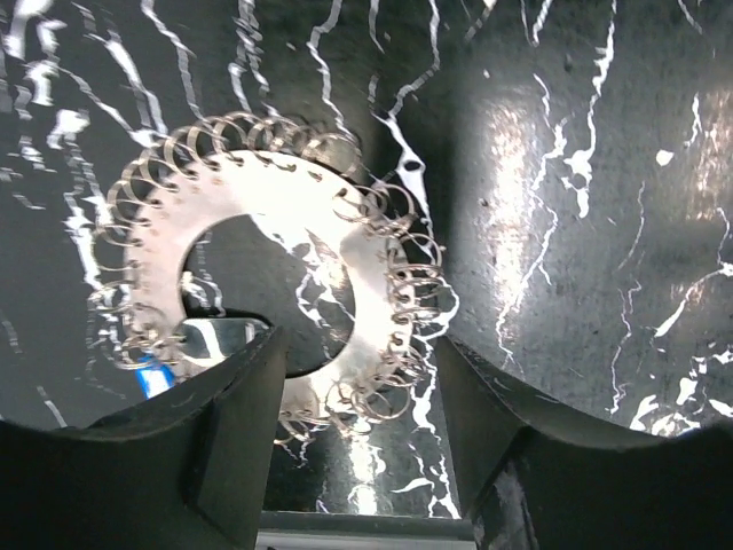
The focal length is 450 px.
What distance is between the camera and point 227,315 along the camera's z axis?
0.220 metres

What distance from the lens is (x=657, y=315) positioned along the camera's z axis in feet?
0.637

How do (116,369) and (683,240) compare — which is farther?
(116,369)

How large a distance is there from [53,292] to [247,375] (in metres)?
0.185

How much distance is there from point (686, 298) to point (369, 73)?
6.42 inches

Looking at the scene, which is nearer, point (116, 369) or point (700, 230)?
point (700, 230)

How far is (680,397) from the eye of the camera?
208mm

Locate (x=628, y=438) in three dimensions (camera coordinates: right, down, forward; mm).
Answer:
(39, 24, 66)

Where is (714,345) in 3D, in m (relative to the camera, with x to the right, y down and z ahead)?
(0.154, 0.029, 0.196)

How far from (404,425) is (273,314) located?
89mm

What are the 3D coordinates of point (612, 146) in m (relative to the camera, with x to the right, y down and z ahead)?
(0.094, -0.051, 0.171)

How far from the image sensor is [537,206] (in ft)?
0.600

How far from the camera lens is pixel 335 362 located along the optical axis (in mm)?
221

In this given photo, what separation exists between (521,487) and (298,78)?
0.161m

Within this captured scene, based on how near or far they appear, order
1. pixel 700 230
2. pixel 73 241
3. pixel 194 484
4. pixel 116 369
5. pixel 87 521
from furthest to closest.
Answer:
pixel 116 369
pixel 73 241
pixel 700 230
pixel 194 484
pixel 87 521

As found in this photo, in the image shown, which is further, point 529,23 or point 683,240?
point 683,240

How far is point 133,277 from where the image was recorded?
0.712 ft

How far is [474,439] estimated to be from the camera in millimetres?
104

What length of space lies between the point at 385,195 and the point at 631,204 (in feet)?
0.326

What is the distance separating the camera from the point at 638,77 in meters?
0.161

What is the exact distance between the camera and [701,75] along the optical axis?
15.9 cm

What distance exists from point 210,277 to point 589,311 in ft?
0.574

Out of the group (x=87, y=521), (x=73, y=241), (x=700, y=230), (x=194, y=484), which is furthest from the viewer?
(x=73, y=241)
